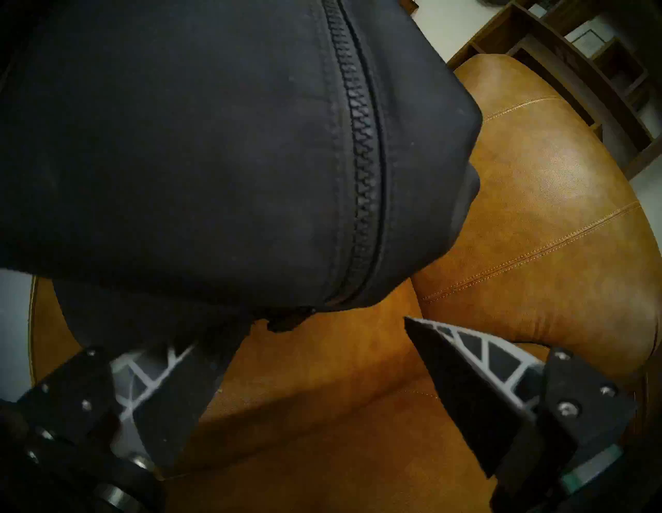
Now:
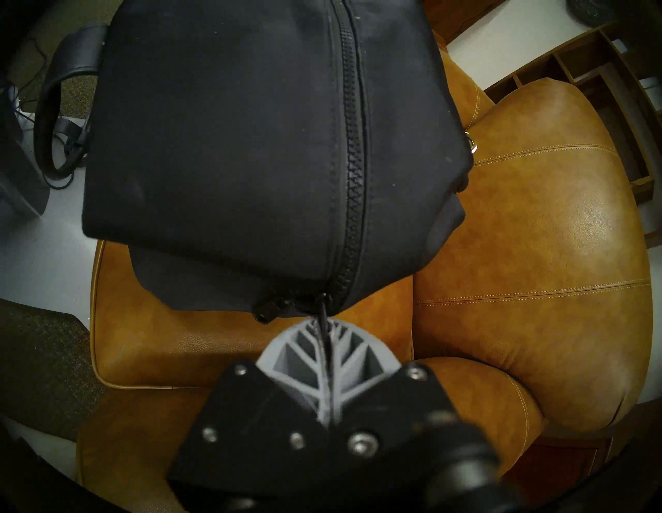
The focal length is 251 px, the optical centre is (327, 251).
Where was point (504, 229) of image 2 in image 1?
[487, 197]
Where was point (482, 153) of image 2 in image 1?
hidden
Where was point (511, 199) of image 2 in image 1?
[483, 167]
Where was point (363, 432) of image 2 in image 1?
on the gripper
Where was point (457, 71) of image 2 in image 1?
hidden
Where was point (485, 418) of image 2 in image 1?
hidden
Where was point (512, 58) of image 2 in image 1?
hidden
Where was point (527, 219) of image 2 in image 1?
[505, 180]
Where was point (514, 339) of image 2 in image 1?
[537, 304]
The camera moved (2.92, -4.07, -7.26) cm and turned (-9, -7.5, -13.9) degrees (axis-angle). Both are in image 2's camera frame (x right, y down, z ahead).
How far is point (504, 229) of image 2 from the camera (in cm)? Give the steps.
In image 1: (487, 197)
Lens distortion: too large to triangulate
Depth ≈ 44.6 cm
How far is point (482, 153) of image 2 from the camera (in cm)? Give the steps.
In image 1: hidden, so can't triangulate
Depth ≈ 50.8 cm
